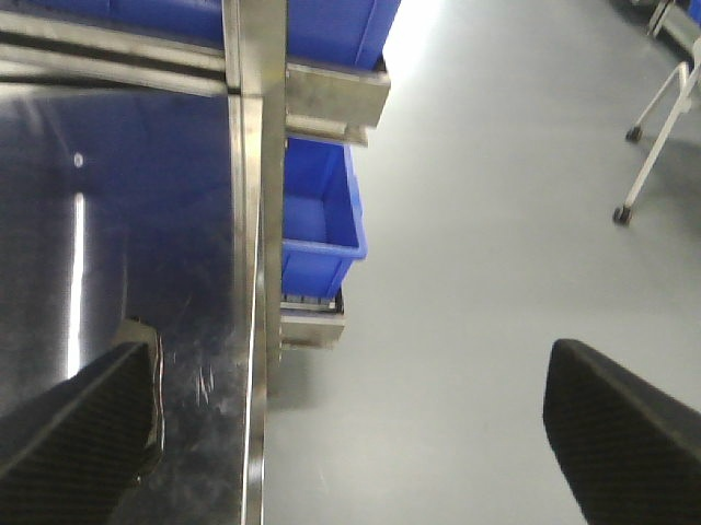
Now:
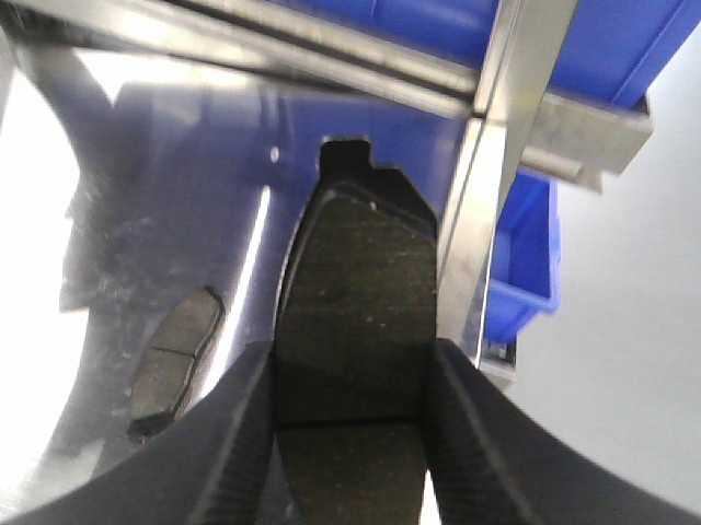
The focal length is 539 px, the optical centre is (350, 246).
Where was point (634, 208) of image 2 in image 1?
[428, 155]
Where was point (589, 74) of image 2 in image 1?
[329, 41]
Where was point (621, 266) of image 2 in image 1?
[426, 208]
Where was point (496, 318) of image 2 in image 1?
[319, 275]
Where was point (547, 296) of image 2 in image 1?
[356, 246]
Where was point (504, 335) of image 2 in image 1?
[330, 288]
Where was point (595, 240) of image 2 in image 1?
[401, 189]
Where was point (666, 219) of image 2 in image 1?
[454, 159]
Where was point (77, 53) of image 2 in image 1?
out of view
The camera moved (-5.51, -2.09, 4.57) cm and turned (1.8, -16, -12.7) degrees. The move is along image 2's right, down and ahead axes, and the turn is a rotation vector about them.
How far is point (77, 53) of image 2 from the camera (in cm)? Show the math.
Match in image 1: out of view, so can't triangulate
Depth by eye ≈ 60.1 cm
